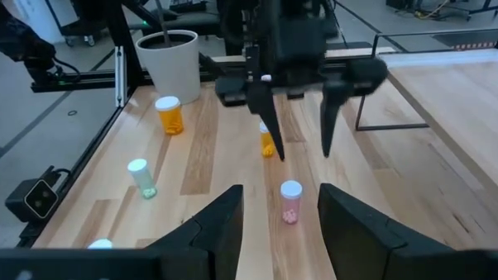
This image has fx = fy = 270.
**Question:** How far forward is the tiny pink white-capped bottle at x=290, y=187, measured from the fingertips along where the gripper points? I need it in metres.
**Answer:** I'd say 0.202 m.

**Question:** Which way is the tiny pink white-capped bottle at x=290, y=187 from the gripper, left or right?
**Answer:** I'd say right.

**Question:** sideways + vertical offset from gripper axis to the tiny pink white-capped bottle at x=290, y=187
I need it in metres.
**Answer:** You'd move 0.032 m right and 0.105 m down.

